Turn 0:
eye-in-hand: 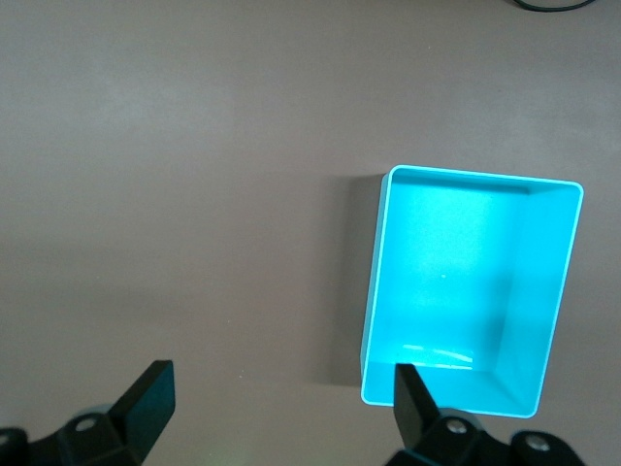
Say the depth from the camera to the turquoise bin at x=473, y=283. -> About 57.9 cm.
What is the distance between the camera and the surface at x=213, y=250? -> Roughly 57.4 cm.
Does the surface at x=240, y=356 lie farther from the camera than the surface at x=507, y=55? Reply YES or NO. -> YES
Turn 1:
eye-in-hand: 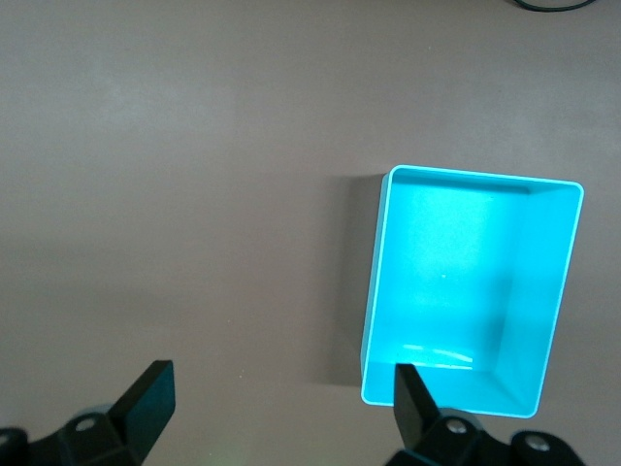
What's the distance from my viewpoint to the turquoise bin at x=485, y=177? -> Estimated at 46.4 cm.
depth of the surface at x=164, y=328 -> Roughly 59.6 cm from the viewpoint.
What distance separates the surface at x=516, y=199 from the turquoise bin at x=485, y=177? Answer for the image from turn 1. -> The distance is about 13.0 cm.
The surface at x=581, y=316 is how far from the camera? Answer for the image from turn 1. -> Maybe 58.5 cm.
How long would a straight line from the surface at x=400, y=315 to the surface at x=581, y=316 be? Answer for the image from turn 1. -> Roughly 28.6 cm.
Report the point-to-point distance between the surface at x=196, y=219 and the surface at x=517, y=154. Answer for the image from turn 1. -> It comes to 48.5 cm.
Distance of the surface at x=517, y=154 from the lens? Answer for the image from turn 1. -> 54.5 cm from the camera.
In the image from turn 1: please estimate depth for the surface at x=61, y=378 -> The camera is 61.2 cm from the surface at x=61, y=378.
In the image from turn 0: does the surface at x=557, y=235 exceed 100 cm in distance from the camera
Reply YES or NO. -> NO
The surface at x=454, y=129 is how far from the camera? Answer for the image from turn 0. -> Depth: 54.0 cm.
